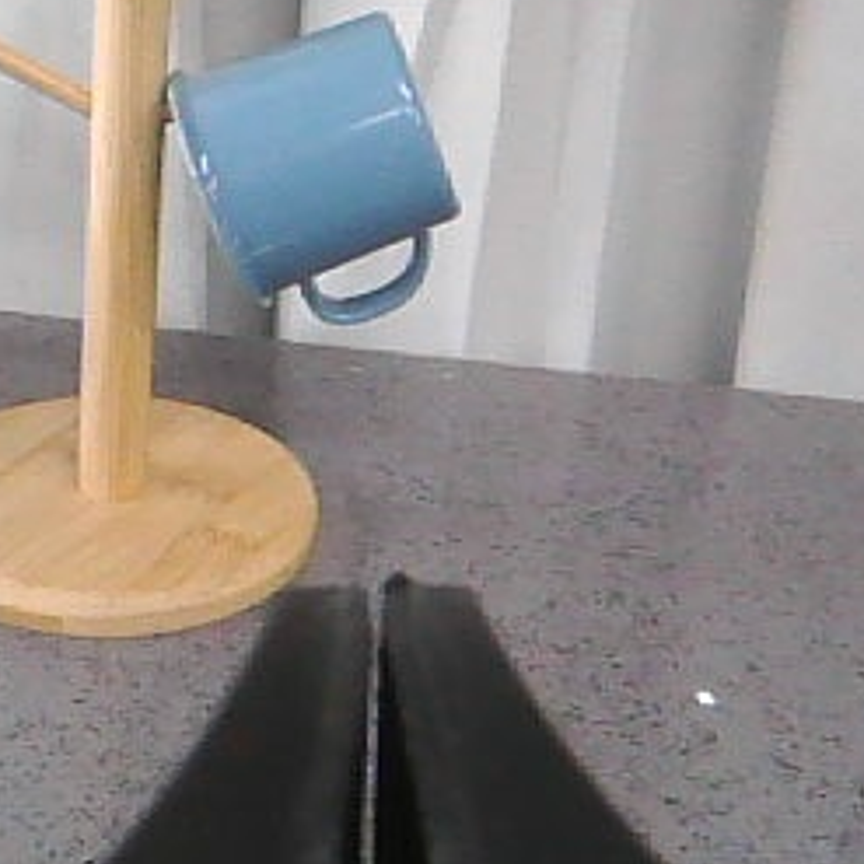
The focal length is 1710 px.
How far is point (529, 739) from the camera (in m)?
0.091
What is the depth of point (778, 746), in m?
0.474
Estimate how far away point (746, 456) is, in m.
0.634
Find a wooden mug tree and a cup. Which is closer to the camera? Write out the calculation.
Wooden mug tree: pixel (110, 512), depth ~ 53.4 cm
Cup: pixel (313, 145), depth ~ 47.8 cm
Depths: 47.8 < 53.4
Answer: cup
